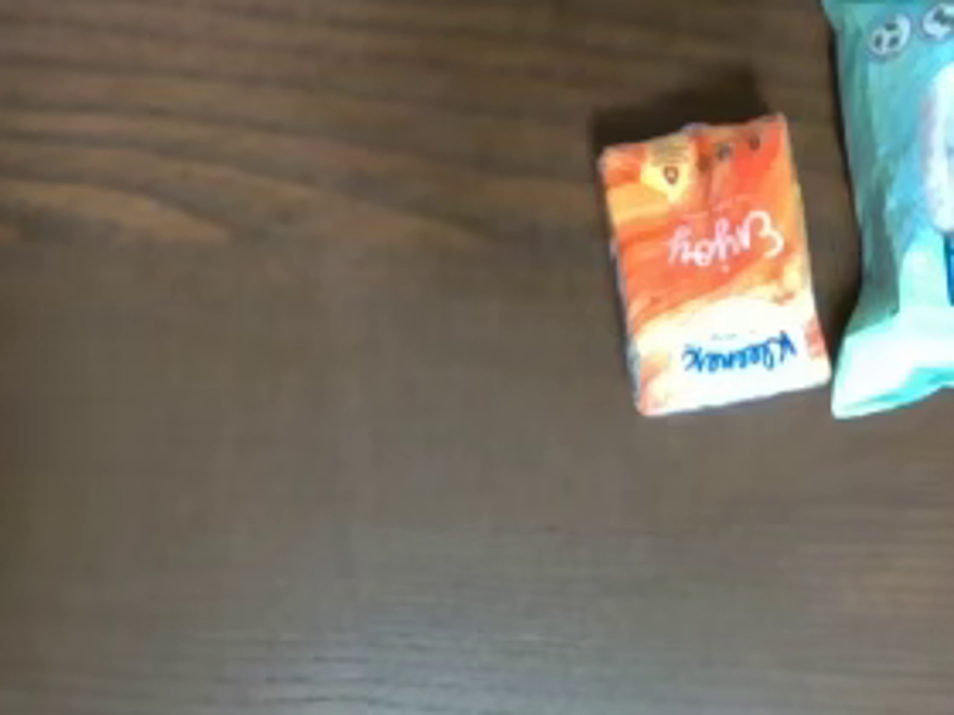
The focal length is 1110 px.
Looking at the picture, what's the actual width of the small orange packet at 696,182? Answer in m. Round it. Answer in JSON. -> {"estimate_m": 0.05}
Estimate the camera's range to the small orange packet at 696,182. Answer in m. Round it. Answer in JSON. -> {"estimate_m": 0.30}
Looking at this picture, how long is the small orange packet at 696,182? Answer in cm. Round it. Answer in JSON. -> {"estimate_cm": 7}
